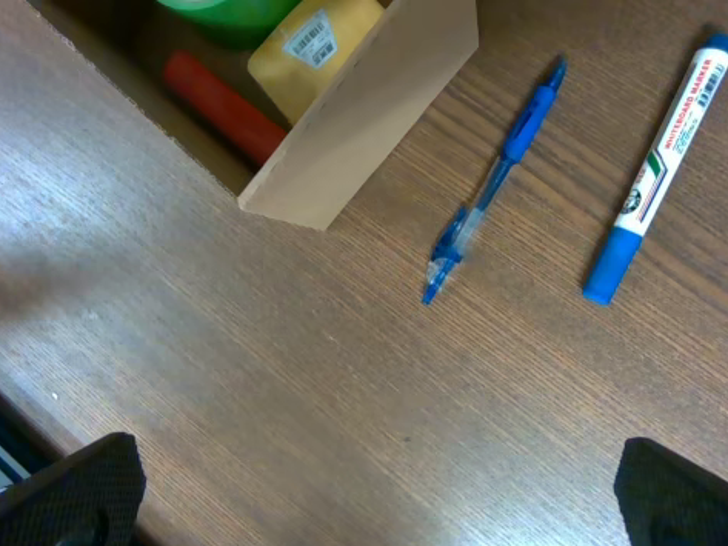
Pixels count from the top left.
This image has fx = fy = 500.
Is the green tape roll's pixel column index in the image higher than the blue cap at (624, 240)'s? No.
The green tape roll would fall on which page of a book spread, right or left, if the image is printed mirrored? Right.
